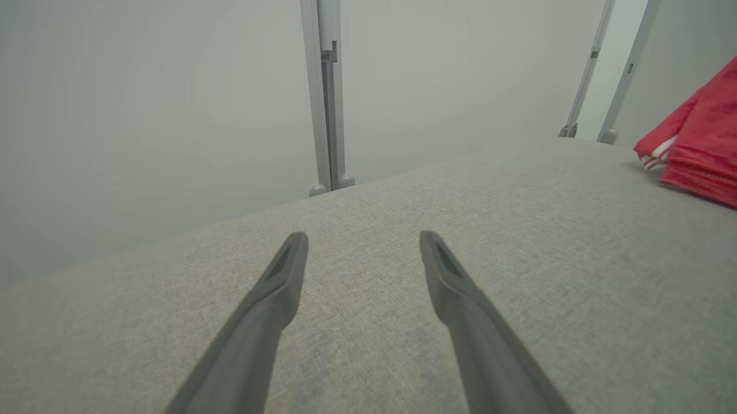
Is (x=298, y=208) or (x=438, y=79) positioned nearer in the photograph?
(x=298, y=208)

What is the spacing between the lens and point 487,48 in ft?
2.286

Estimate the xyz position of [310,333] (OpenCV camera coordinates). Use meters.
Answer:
(-0.030, 0.060, 0.146)

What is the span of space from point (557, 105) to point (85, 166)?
49.41 inches

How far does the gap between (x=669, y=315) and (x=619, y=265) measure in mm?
47

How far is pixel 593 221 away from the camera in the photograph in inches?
10.15

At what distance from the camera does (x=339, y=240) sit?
0.724 ft

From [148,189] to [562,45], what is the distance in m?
1.135

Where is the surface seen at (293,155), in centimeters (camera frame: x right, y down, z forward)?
(-14.6, -12.3, 54.6)

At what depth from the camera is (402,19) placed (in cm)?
55.1

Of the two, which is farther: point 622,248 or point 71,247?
point 71,247

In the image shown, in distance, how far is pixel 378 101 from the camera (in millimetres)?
602

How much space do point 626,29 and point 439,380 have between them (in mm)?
1257

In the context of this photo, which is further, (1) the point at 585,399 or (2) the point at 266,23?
(2) the point at 266,23

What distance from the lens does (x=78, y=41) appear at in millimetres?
320

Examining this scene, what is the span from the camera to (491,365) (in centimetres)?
6.4

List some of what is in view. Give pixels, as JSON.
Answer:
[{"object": "garment", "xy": [699, 138]}]

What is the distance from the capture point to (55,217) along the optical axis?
1.227ft
